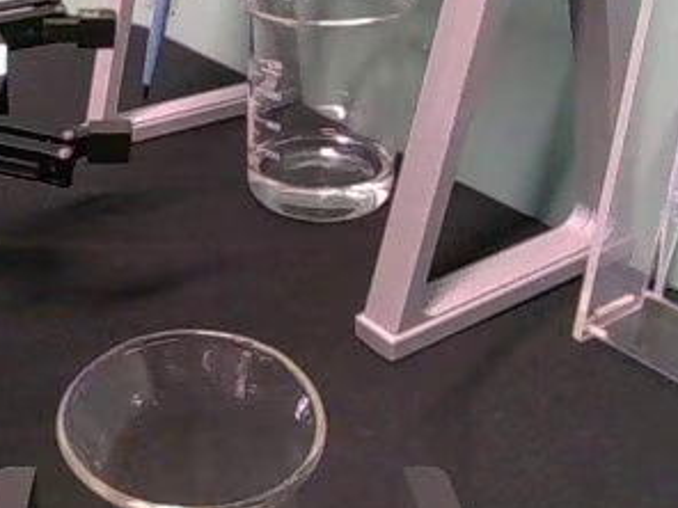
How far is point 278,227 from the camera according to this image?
0.508 m

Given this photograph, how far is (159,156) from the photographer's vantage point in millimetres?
583

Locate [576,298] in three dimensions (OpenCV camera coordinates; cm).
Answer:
(11.3, 2.1, 46.5)

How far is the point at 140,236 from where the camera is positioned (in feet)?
1.607

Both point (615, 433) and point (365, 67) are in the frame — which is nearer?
point (615, 433)

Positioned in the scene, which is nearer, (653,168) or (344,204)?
(653,168)

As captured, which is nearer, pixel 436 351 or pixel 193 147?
pixel 436 351

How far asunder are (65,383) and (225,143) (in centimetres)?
26.9

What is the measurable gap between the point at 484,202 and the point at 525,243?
3.12 inches

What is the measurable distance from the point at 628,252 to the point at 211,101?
12.91 inches

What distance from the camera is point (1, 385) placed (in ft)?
1.221

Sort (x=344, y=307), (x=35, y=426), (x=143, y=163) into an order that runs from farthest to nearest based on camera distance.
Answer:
(x=143, y=163) > (x=344, y=307) > (x=35, y=426)

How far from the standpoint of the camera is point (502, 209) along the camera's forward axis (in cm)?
54.5

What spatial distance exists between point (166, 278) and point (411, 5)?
20.1 cm

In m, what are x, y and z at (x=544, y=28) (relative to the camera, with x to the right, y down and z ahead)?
(0.106, -0.119, 0.493)

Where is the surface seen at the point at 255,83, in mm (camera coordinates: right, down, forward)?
(-46, -94, 494)

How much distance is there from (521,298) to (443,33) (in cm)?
14.6

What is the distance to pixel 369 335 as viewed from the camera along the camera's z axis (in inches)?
16.28

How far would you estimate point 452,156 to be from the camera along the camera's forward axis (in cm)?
38.0

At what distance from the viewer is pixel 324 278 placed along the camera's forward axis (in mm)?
465

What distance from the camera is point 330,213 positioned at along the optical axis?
518mm

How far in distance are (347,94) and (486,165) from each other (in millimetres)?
108

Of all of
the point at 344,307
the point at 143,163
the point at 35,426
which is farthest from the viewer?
the point at 143,163
